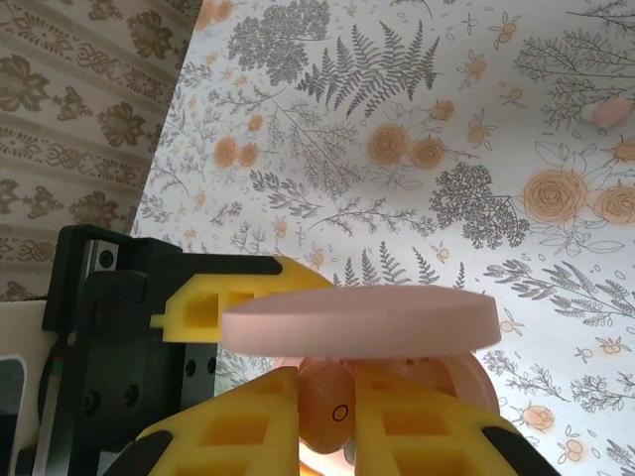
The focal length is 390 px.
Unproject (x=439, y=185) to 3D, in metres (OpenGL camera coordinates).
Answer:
(0.103, 0.045, -0.335)

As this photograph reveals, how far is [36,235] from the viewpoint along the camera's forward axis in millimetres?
543

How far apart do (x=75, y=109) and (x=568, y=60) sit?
58.3 centimetres

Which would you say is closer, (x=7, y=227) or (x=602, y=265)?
(x=602, y=265)

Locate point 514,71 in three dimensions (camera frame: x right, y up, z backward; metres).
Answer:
(0.158, 0.135, -0.313)

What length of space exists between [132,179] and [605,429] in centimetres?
65.9

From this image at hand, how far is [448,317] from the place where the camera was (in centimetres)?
6.5

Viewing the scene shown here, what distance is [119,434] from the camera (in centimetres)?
11.7

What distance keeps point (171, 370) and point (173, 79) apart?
601 mm

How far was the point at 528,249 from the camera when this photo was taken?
29.2 centimetres

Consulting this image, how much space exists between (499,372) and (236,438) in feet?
0.903

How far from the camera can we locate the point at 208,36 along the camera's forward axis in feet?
1.741

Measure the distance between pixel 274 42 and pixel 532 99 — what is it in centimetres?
30.1

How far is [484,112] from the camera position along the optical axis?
322mm

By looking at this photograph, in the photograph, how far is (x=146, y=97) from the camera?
23.77 inches

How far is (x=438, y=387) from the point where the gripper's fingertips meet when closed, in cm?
2.7

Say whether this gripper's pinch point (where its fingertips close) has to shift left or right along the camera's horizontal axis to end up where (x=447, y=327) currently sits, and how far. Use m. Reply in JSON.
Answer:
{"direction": "right", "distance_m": 0.020}

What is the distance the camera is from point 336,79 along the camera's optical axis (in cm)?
40.6

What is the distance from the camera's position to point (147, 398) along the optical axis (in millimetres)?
130

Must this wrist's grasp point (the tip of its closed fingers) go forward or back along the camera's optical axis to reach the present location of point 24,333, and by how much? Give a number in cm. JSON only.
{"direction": "forward", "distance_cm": 1.7}

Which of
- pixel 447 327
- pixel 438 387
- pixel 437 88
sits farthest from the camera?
pixel 437 88

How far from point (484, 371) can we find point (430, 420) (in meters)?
0.029

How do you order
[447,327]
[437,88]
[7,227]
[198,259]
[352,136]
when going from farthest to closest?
[7,227], [352,136], [437,88], [198,259], [447,327]

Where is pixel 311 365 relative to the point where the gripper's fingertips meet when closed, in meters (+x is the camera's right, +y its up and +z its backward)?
(-0.004, 0.004, -0.003)

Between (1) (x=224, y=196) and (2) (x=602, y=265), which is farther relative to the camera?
(1) (x=224, y=196)

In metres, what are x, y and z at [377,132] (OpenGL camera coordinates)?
(0.055, 0.101, -0.373)
